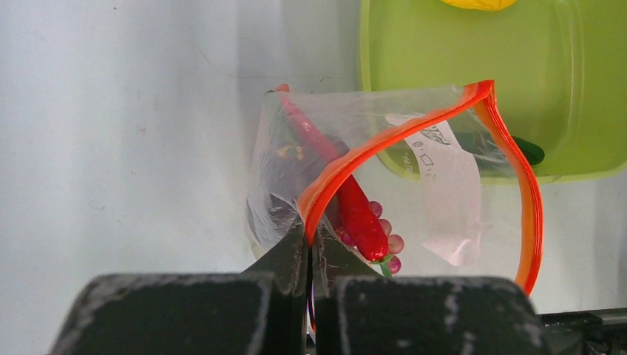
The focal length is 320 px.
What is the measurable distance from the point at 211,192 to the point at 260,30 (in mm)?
192

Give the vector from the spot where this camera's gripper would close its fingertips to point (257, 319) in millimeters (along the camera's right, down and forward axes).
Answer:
(-4, -5, -117)

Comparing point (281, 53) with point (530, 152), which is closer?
point (281, 53)

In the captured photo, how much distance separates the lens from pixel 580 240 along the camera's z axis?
462mm

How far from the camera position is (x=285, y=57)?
1.204ft

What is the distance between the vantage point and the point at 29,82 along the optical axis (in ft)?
1.036

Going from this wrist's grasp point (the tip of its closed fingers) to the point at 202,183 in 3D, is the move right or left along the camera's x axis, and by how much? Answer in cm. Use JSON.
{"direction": "left", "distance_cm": 12.4}

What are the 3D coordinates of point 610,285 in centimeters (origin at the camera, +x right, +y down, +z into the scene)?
(44.5, 16.2, 47.7)

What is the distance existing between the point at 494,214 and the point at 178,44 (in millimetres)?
447

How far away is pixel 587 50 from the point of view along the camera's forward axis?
40.2 cm

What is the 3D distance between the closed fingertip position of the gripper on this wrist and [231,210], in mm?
231

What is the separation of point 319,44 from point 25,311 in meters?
0.421

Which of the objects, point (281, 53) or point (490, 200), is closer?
point (281, 53)

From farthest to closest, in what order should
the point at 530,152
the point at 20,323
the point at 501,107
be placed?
1. the point at 501,107
2. the point at 530,152
3. the point at 20,323

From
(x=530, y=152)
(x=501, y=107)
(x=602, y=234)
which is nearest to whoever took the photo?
(x=530, y=152)

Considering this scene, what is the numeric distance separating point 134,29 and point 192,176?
166 mm

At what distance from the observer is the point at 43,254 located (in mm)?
321

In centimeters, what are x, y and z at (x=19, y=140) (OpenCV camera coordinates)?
(-29.6, -3.7, 31.5)

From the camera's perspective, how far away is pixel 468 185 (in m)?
0.204

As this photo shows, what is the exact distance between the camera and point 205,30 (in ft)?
1.145

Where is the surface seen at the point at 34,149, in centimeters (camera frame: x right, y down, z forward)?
(-28.4, -2.9, 31.8)

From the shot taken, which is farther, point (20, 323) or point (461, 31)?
point (461, 31)

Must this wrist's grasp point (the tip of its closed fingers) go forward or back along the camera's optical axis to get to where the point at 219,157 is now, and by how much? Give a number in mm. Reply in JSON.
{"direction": "forward", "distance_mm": 206}

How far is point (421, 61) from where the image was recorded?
0.401 m

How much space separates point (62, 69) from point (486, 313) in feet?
1.373

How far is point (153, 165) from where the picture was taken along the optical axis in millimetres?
341

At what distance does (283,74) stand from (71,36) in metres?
0.219
